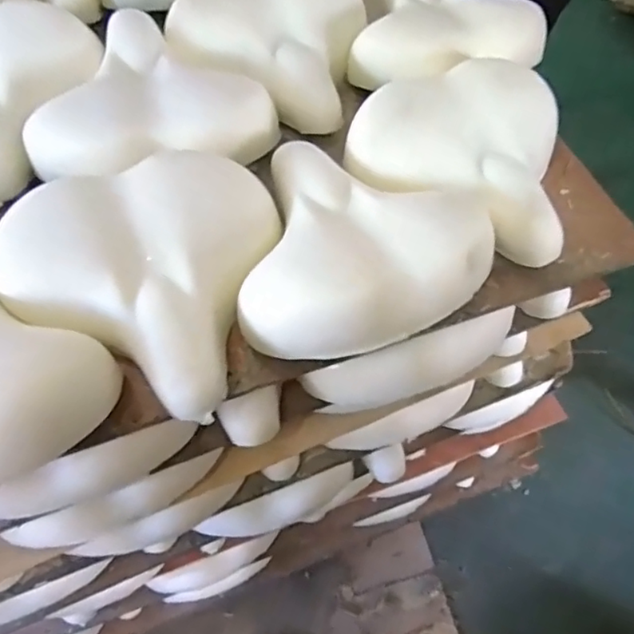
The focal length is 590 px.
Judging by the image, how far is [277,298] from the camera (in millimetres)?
505

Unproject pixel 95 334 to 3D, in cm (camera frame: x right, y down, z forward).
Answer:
(-18.4, 1.6, 51.7)

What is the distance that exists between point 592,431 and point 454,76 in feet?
3.384

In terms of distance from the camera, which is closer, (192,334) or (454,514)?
(192,334)

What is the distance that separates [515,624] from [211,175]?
43.57 inches

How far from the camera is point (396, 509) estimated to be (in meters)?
1.061

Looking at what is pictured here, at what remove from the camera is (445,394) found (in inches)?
29.93

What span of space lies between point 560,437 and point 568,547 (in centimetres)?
25.7

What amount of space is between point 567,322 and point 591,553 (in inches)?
29.80

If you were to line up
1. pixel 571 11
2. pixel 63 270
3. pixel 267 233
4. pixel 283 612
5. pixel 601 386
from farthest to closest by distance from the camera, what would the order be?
1. pixel 571 11
2. pixel 601 386
3. pixel 283 612
4. pixel 267 233
5. pixel 63 270

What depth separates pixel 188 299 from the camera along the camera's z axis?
0.514 meters

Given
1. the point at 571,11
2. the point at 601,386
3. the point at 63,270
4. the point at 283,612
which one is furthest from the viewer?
the point at 571,11

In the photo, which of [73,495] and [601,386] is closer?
[73,495]

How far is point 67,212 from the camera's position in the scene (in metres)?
0.516

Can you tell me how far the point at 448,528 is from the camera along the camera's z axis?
1.256 metres

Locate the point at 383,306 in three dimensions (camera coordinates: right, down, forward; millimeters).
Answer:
(57, -8, 490)

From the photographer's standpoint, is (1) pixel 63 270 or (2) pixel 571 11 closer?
(1) pixel 63 270

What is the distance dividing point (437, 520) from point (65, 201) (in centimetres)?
104.0

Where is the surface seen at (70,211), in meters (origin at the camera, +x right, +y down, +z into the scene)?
(-0.200, -0.085, 0.516)

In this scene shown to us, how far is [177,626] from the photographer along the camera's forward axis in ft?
3.881

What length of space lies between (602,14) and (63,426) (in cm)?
269.3

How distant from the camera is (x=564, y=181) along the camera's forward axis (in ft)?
2.197

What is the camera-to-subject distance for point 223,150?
0.616 metres
